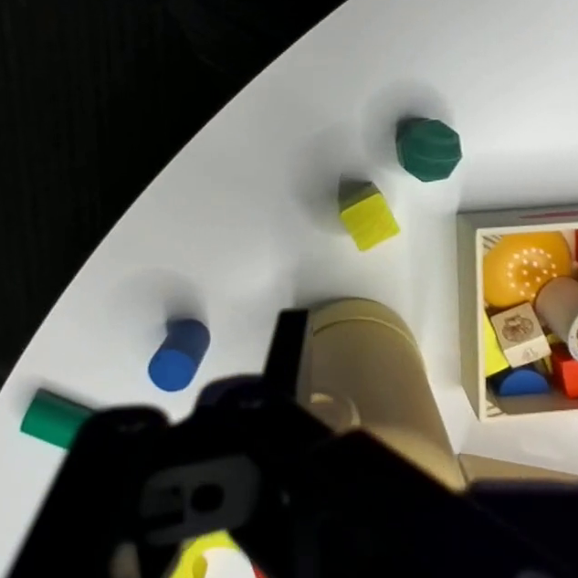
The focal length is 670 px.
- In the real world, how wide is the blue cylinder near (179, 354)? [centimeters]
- 2.8 centimeters
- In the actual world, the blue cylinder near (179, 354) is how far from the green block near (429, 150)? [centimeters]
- 20.4 centimeters
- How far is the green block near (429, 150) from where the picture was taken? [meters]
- 0.421 meters
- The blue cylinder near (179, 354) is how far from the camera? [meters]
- 0.425 meters
